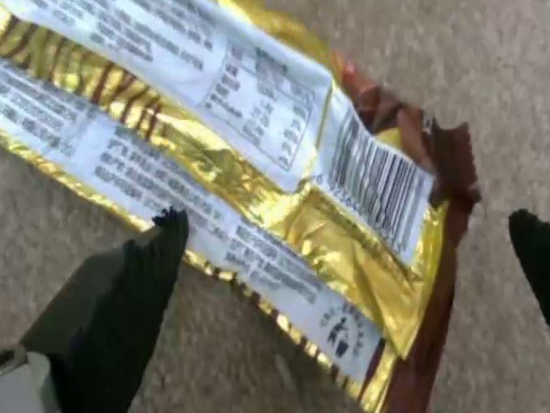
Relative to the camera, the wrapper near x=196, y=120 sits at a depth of 5 inches.
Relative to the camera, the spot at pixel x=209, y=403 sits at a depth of 5 inches.
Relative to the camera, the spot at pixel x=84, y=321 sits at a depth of 3 inches.
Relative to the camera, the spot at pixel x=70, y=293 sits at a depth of 3 inches.
